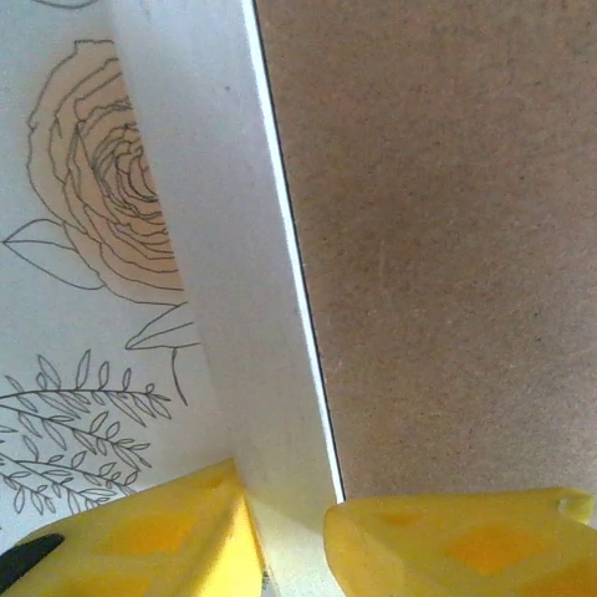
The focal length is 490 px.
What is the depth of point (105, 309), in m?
0.08
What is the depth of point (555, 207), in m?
0.08
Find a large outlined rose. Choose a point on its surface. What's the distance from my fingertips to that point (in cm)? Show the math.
Where the fingertips would meet: pixel (381, 476), depth ≈ 9.4 cm
Large outlined rose: pixel (87, 162), depth ≈ 7.2 cm
Forward = object depth - fingertip depth = 7.2 - 9.4 = -2.2 cm
Right of the fingertips ≈ -4.5 cm
Down from the fingertips ≈ -5.5 cm
Total distance = √(forward² + right² + down²) = √((-2.2)² + (-4.5)² + (-5.5)²) = 7.4 cm
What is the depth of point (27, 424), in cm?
9.1
